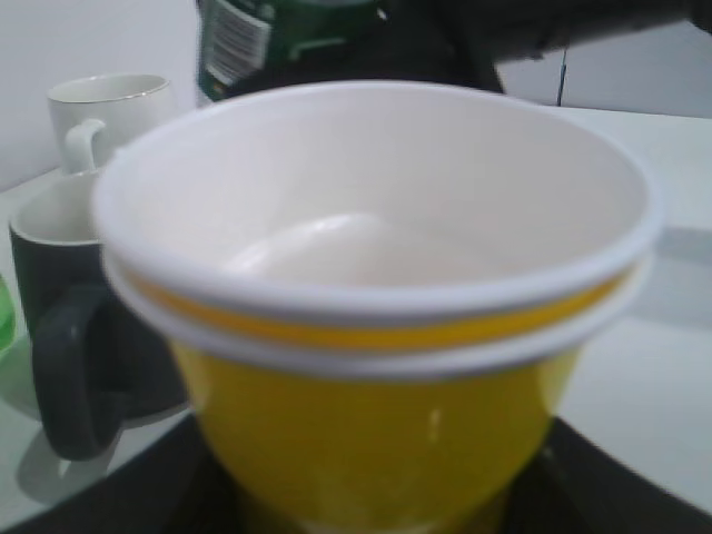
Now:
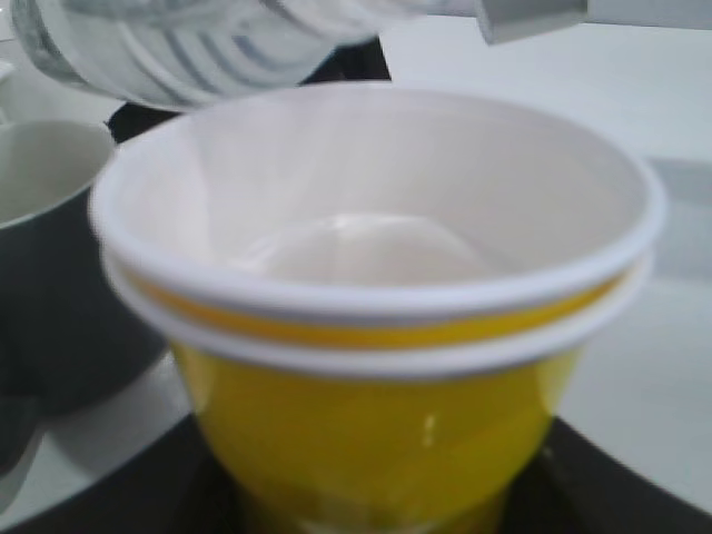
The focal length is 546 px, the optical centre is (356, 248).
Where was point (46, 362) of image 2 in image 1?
[139, 359]
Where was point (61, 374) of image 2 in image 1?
[148, 373]
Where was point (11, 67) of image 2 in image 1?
[103, 124]
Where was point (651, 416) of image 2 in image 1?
[671, 438]
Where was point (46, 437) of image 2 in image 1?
[127, 432]
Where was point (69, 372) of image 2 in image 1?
[155, 371]
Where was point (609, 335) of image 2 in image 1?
[631, 369]
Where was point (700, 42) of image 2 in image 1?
[707, 129]
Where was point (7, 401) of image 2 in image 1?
[103, 391]
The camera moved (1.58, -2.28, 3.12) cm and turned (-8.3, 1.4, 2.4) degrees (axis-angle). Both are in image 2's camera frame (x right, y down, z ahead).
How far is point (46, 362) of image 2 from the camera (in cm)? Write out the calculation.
Match in image 1: (139, 359)
Lens distortion: small
Corrected for the turn = (139, 359) rotated by (8.3, -1.4, -2.4) degrees = (131, 288)
Disparity in x = 131 - 46 = 85 px
Pixels from centre = 131 - 356 = -225 px
Depth = (focal length · move right - pixels from centre · move ahead) / disparity = (546 · 1.58 - (-225) · 3.12) / 85 = (862.68 - (-702)) / 85 = 1564.68 / 85 = 18.4 cm
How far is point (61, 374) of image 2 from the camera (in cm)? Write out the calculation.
Match in image 1: (148, 373)
Lens distortion: small
Corrected for the turn = (148, 373) rotated by (8.3, -1.4, -2.4) degrees = (141, 301)
Disparity in x = 141 - 61 = 80 px
Pixels from centre = 141 - 356 = -215 px
Depth = (focal length · move right - pixels from centre · move ahead) / disparity = (546 · 1.58 - (-215) · 3.12) / 80 = (862.68 - (-670.8)) / 80 = 1533.48 / 80 = 19.2 cm
